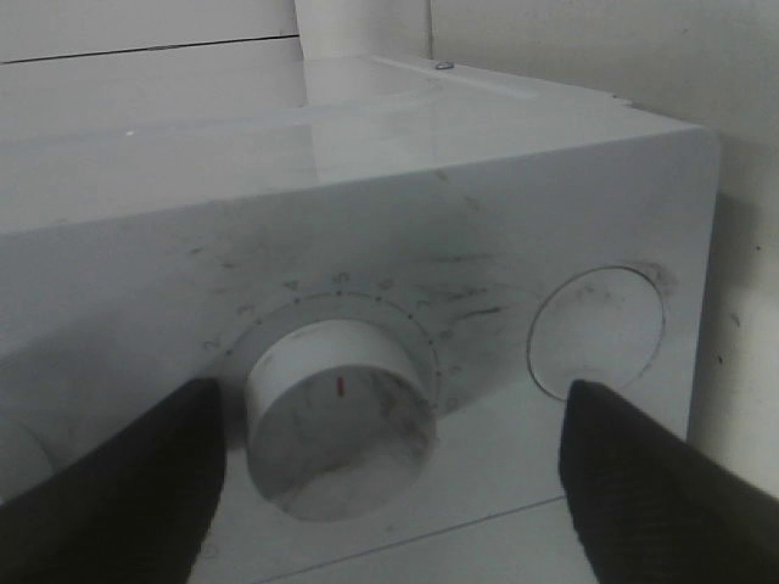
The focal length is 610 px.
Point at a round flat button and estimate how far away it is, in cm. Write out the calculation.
Location: (595, 335)
Edges: (529, 347), (663, 313)
Size in the image = √((663 − 529)² + (347 − 313)²) = 138 px
True size ≈ 3.4 cm
Depth = focal length × true size ÷ size in the image = 610 × 3.4 ÷ 138 = 15.0 cm
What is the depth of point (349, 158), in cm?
13.1
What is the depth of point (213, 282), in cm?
11.4
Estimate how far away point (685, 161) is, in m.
0.133
